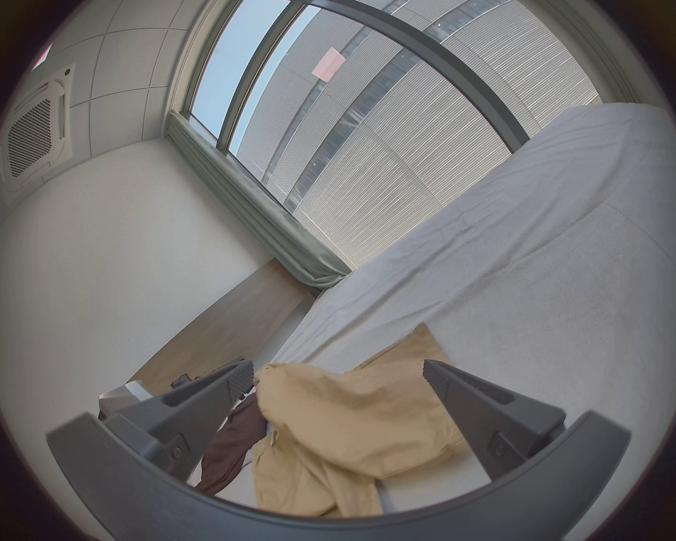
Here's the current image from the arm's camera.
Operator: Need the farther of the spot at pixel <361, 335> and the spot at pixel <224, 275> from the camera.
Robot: Looks like the spot at pixel <224, 275>.
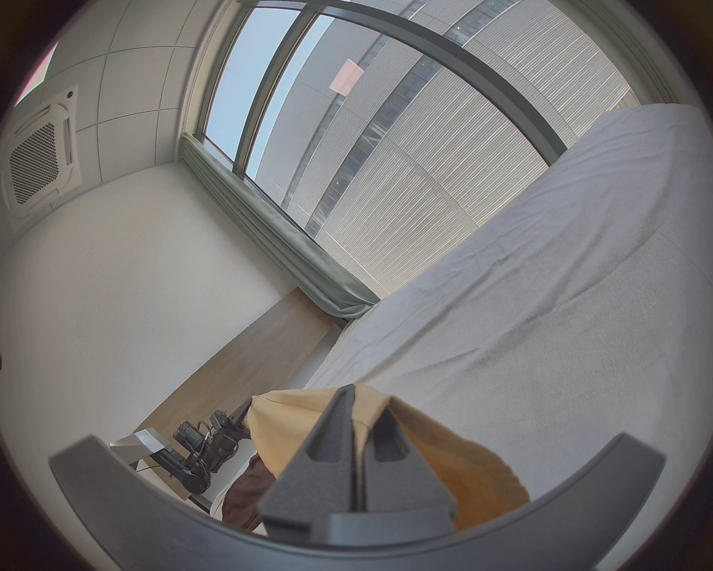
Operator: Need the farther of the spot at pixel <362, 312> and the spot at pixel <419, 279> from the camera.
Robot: Looks like the spot at pixel <362, 312>.
